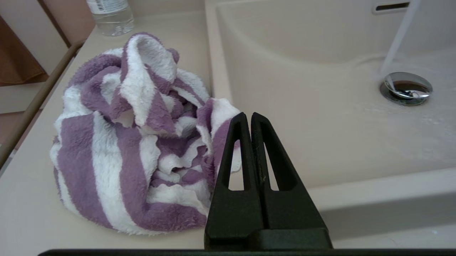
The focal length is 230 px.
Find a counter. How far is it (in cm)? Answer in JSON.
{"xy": [29, 213], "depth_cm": 19.7}
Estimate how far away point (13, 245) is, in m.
0.180
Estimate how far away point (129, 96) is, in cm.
15.5
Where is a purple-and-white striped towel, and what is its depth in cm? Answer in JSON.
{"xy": [135, 135], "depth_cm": 20.3}
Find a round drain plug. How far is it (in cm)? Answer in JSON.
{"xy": [406, 87], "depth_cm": 34.3}
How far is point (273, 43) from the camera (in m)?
0.391
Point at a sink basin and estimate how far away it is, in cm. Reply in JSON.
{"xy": [320, 117], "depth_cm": 32.2}
